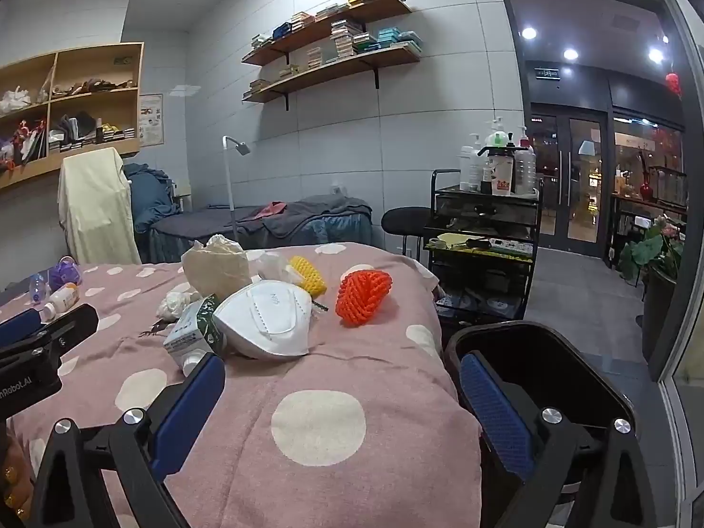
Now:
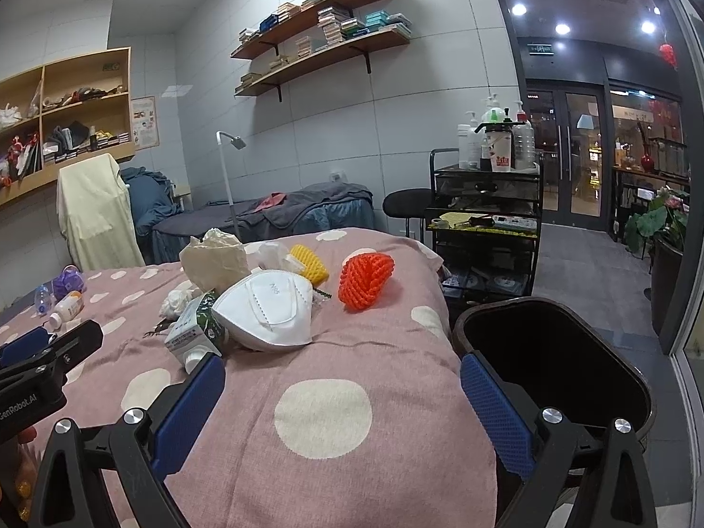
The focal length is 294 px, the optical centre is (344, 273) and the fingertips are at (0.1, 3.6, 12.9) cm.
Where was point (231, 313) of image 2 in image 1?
[231, 321]
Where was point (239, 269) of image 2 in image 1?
[240, 276]
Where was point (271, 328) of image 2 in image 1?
[270, 337]
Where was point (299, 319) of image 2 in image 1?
[297, 330]
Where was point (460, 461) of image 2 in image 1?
[447, 474]
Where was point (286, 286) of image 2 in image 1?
[286, 297]
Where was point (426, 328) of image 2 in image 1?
[419, 346]
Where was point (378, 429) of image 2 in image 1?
[370, 440]
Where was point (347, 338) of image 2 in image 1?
[342, 352]
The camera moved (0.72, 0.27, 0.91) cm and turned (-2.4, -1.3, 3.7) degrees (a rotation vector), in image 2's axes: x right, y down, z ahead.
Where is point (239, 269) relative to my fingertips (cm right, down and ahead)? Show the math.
In image 1: (240, 276)
Lens distortion: small
Corrected for the turn = (240, 276) rotated by (2.4, 1.3, -3.7) degrees = (247, 270)
Shift in x = 247 - 239 = 8 px, too small to triangulate
Depth by eye ≈ 35.6 cm
Right of the camera ≈ -13.3 cm
Down from the camera ≈ -0.6 cm
From the fingertips = (right, down, depth) - fingertips = (-13.3, -0.6, 35.6) - (0.1, 3.6, 12.9) = (-13.4, -4.2, 22.7) cm
If I closed now, would that point be between the fingertips? no
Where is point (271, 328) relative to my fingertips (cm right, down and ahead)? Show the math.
In image 1: (270, 337)
Lens distortion: small
Corrected for the turn = (270, 337) rotated by (2.4, 1.3, -3.7) degrees = (281, 328)
Shift in x = 281 - 271 = 10 px
Pixels from centre = 281 - 344 = -63 px
Depth = (focal length × move right - pixels from centre × move ahead) / shift = (294 × 0.72 - (-63) × 0.91) / 10 = (211.68 - (-57.33)) / 10 = 269.01 / 10 = 26.9 cm
Right of the camera ≈ -6.9 cm
Down from the camera ≈ 5.2 cm
From the fingertips = (right, down, depth) - fingertips = (-6.9, 5.2, 26.9) - (0.1, 3.6, 12.9) = (-7.0, 1.6, 14.0) cm
If I closed now, would that point be between the fingertips? no
